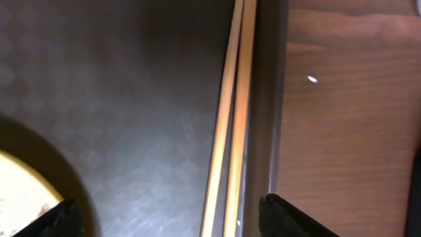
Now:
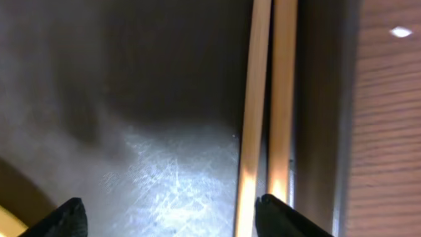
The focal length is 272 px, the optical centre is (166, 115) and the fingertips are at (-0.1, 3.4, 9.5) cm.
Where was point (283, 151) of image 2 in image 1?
[240, 149]
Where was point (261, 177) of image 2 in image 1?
[224, 166]
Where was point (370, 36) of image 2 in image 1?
[293, 79]
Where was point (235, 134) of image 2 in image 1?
[210, 133]
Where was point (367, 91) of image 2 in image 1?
[293, 113]
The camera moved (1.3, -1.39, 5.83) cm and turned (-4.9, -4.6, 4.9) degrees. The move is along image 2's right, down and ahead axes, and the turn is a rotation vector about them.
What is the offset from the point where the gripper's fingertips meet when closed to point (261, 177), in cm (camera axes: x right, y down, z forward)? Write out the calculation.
In image 1: (224, 166)
Lens distortion: small
Corrected for the turn = (224, 166) rotated by (4.9, 4.6, -4.9) degrees = (250, 137)
Shift in y = 137 − 177 = -40 px
Pixels from centre = 137 − 115 = 22 px
Depth = (focal length × move down − pixels from centre × move ahead) ÷ shift = (272 × (-1.39) − 22 × 5.83) ÷ (-40) = (-378.08 − 128.26) ÷ (-40) = -506.34 ÷ (-40) = 12.7 cm
Right of the camera = (x − centre x) × depth ÷ focal length = (261 − 166) × 12.7 ÷ 272 = 4.4 cm
Down from the camera = (y − centre y) × depth ÷ focal length = (177 − 115) × 12.7 ÷ 272 = 2.9 cm
Offset = (right, down, depth) − fingertips = (4.4, 2.9, 12.7) − (-0.1, 3.4, 9.5) = (4.5, -0.5, 3.2) cm
Between the fingers? no
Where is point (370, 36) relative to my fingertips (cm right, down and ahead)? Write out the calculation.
In image 1: (293, 79)
Lens distortion: small
Corrected for the turn = (293, 79) rotated by (4.9, 4.6, -4.9) degrees = (318, 41)
Shift in x = 318 − 370 = -52 px
Pixels from centre = 318 − 166 = 152 px
Depth = (focal length × move right − pixels from centre × move ahead) ÷ shift = (272 × 1.3 − 152 × 5.83) ÷ (-52) = (353.6 − 886.16) ÷ (-52) = -532.56 ÷ (-52) = 10.2 cm
Right of the camera ≈ 7.8 cm
Down from the camera ≈ -3.0 cm
Offset = (right, down, depth) − fingertips = (7.8, -3.0, 10.2) − (-0.1, 3.4, 9.5) = (7.9, -6.4, 0.7) cm
Between the fingers? no
